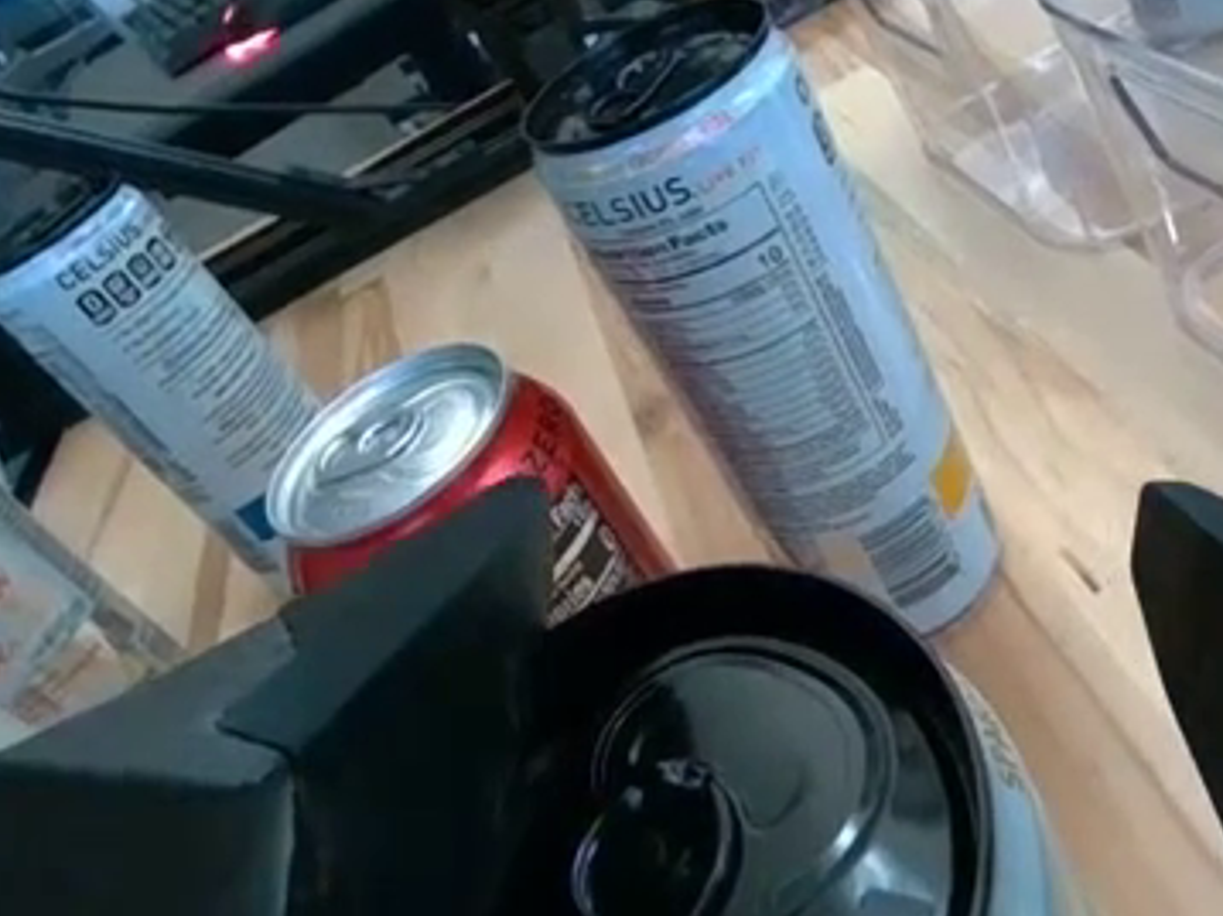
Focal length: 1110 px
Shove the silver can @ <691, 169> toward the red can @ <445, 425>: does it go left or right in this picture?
left
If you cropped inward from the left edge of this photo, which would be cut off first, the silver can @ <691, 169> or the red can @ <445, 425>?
the red can
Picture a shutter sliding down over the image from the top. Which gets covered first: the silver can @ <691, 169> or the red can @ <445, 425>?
the silver can
